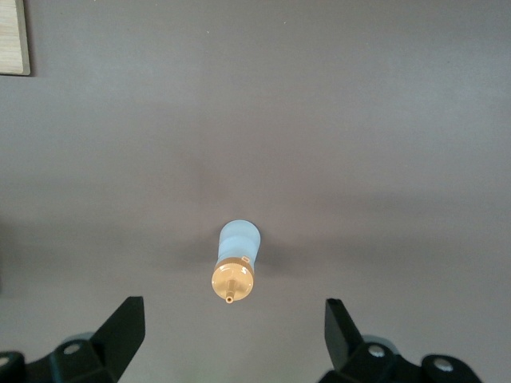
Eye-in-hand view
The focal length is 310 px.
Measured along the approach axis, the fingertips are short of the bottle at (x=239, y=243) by 29.0 centimetres.
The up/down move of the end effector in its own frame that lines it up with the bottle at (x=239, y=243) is 4.9 centimetres down.
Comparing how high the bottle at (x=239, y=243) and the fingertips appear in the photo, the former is higher.
